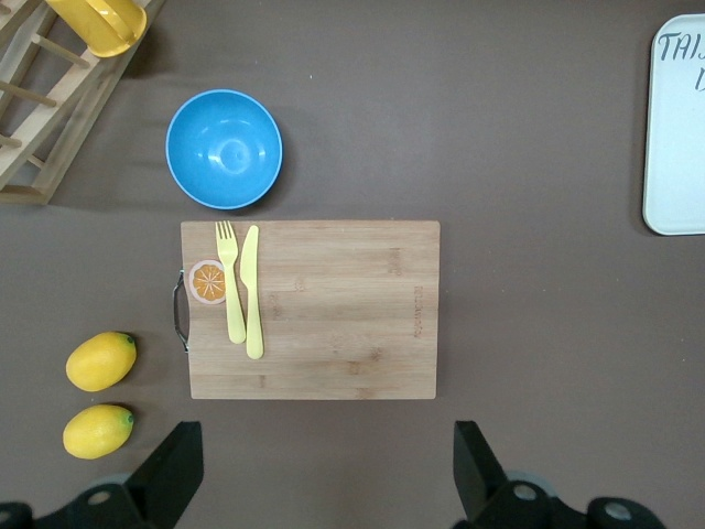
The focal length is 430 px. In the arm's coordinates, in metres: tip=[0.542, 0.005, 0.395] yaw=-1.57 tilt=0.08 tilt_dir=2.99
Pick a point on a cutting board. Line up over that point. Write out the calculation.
Cutting board: at (348, 287)
Going straight down, the gripper lands at: (351, 267)
Error right in the picture: about -0.004 m
Error up in the picture: about -0.025 m
Picture right, in the arm's axes = (cos(yaw), sin(yaw)) = (cos(-1.57), sin(-1.57)) = (0.001, -1.000)
Picture up, in the arm's axes = (-sin(yaw), cos(yaw)) = (1.000, 0.001)
Move = error right * picture right + error up * picture up = -0.004 * (0.001, -1.000) + (-0.025) * (1.000, 0.001) = (-0.025, 0.004) m
Goal = tip + move = (0.542, 0.005) + (-0.025, 0.004) = (0.517, 0.009) m
Length of the move = sqrt((-0.025)^2 + 0.004^2) = 0.025 m
Lined up before moving (within 0.02 m)? 0.025 >= 0.02, so no
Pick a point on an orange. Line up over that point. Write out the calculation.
Orange: at (206, 276)
Going straight down, the gripper lands at: (351, 267)
Error right in the picture: about -0.187 m
Error up in the picture: about -0.007 m
Picture right, in the arm's axes = (cos(yaw), sin(yaw)) = (cos(-1.57), sin(-1.57)) = (0.001, -1.000)
Picture up, in the arm's axes = (-sin(yaw), cos(yaw)) = (1.000, 0.001)
Move = error right * picture right + error up * picture up = -0.187 * (0.001, -1.000) + (-0.007) * (1.000, 0.001) = (-0.007, 0.187) m
Goal = tip + move = (0.542, 0.005) + (-0.007, 0.187) = (0.535, 0.192) m
Length of the move = sqrt((-0.007)^2 + 0.187^2) = 0.187 m
Lined up before moving (within 0.02 m)? 0.187 >= 0.02, so no
